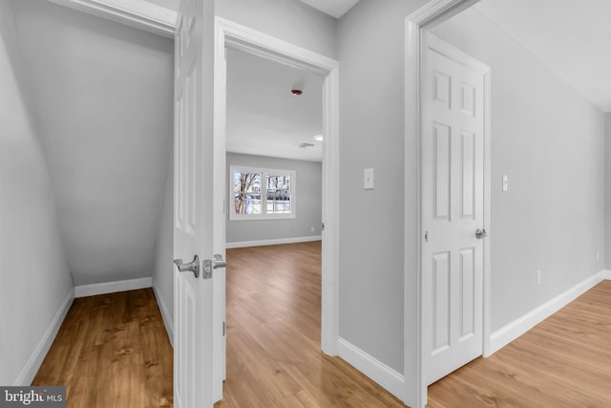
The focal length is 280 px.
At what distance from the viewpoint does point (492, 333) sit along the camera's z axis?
2.06 meters

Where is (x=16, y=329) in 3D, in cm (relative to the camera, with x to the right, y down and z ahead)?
(-160, 69, 154)

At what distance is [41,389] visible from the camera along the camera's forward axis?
1595 millimetres

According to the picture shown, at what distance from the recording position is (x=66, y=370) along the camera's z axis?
183 centimetres

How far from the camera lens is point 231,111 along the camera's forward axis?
12.6 ft

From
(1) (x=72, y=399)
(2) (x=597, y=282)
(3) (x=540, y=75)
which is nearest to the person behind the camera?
(1) (x=72, y=399)

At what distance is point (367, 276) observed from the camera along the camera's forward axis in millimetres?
1802

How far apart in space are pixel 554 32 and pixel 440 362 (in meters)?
2.60

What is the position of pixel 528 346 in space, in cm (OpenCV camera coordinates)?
(171, 109, 213)

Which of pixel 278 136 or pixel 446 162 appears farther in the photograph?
pixel 278 136

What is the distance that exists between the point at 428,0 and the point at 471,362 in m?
2.25

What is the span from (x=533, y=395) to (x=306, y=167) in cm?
703

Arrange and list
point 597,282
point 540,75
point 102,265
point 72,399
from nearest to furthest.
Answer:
point 72,399 → point 540,75 → point 102,265 → point 597,282

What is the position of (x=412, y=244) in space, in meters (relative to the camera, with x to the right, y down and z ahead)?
(0.58, 0.21, 1.49)

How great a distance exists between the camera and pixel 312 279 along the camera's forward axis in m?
4.10

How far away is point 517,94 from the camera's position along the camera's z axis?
7.59 ft

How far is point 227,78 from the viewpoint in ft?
9.27

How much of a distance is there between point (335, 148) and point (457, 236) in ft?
3.30

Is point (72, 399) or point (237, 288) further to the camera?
point (237, 288)

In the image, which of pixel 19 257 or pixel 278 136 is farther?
pixel 278 136

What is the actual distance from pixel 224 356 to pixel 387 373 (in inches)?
38.2

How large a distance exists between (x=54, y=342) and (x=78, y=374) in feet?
2.12

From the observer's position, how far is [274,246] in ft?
23.5
